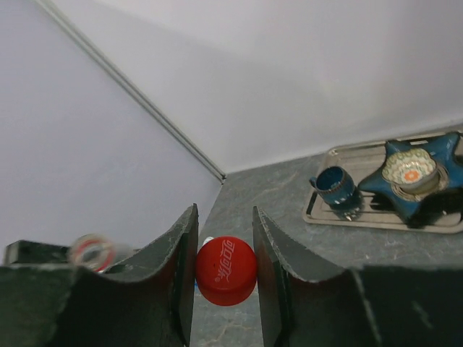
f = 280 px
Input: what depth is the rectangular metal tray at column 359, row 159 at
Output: Looks like 29.1 in.
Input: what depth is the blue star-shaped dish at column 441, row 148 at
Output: Looks like 22.2 in.
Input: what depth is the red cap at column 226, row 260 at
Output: Looks like 4.8 in.
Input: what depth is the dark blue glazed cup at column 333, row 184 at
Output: Looks like 27.3 in.
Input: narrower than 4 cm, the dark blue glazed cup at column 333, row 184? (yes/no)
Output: no
